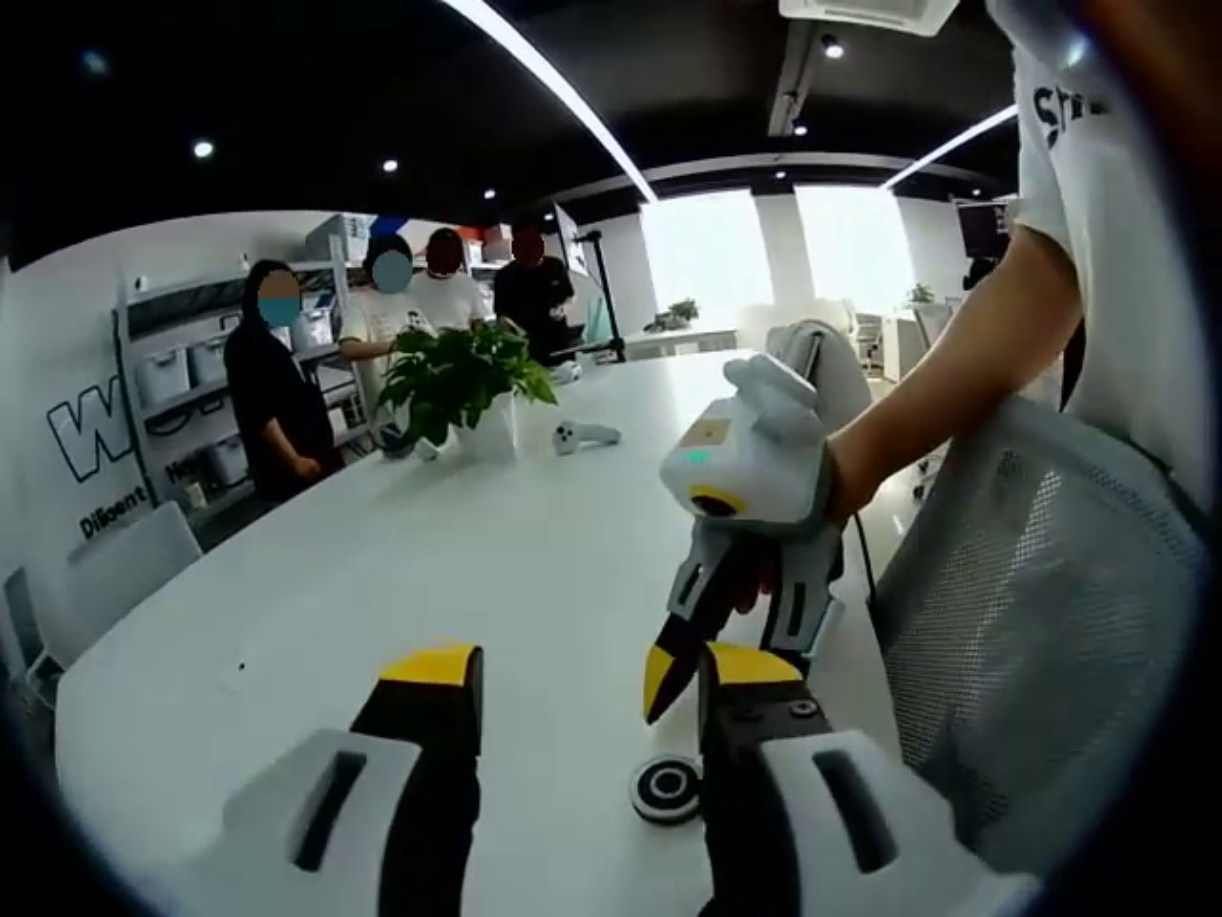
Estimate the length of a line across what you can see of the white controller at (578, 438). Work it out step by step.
True span ≈ 12.6 cm
Edge pixels: (552, 438), (619, 438)
Apparent span = 619 - 552 = 67 px
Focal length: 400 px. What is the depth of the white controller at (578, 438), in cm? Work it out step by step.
Distance = focal length * true span / apparent span = 400 * 12.6 / 67 = 75.2 cm
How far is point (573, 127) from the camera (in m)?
3.120
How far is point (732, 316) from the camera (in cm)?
504.9
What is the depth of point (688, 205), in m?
4.765
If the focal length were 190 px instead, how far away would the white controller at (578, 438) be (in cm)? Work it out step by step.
Distance = focal length * true span / apparent span = 190 * 12.6 / 67 = 35.7 cm
